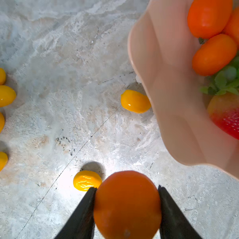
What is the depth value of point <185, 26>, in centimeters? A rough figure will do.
15 centimeters
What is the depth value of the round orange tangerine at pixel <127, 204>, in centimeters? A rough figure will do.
8 centimeters
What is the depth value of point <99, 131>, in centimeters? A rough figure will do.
19 centimeters
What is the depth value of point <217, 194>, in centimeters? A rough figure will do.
18 centimeters
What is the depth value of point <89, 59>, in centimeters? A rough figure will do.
18 centimeters
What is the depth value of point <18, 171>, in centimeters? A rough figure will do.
21 centimeters
